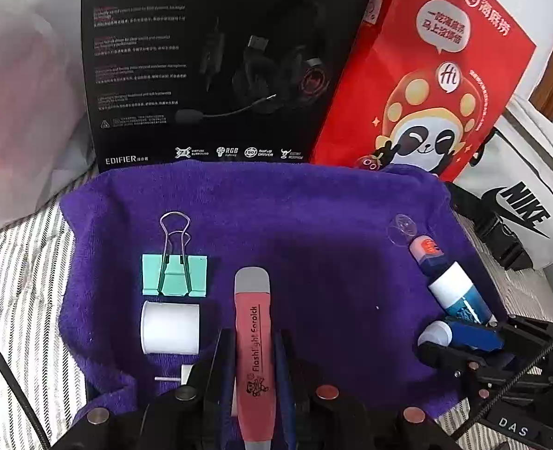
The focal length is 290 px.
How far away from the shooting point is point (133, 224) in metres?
0.184

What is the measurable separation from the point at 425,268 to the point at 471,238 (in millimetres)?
158

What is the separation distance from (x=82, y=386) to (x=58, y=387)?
0.72 inches

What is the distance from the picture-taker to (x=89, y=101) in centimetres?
17.1

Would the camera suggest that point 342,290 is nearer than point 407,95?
Yes

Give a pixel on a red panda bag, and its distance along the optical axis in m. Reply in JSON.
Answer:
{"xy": [420, 81], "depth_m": 0.219}

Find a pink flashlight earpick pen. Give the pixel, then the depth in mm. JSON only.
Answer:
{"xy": [253, 314], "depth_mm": 118}

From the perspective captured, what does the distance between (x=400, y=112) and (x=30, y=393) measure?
0.370m

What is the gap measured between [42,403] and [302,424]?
6.37 inches

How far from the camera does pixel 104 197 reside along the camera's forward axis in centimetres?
16.8

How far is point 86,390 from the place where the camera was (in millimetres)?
94

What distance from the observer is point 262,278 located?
0.128m

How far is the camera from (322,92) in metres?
0.232

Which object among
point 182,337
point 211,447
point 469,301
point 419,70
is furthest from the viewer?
point 419,70

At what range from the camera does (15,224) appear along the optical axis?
17.2 cm

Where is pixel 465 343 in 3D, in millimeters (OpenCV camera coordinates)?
(151, 86, 174)

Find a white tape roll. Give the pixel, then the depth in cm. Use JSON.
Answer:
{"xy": [170, 328], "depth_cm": 13.1}

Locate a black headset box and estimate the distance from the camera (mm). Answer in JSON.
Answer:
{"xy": [211, 58], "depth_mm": 184}

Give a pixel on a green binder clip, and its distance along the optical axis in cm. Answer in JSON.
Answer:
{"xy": [174, 275], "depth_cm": 16.6}

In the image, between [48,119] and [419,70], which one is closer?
[48,119]

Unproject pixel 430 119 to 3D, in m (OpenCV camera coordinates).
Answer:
(0.161, -0.114, 0.252)

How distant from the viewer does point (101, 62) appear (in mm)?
152

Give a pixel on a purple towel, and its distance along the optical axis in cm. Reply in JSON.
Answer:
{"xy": [305, 221], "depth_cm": 24.1}
